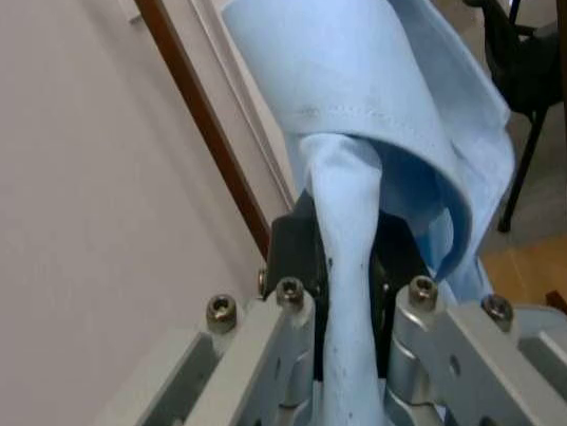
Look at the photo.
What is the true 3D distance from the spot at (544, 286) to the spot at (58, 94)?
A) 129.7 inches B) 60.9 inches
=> B)
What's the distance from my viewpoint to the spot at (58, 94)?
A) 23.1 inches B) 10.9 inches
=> A)
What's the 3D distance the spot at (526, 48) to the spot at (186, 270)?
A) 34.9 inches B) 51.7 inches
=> B)
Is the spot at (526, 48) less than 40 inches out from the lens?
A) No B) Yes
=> A)
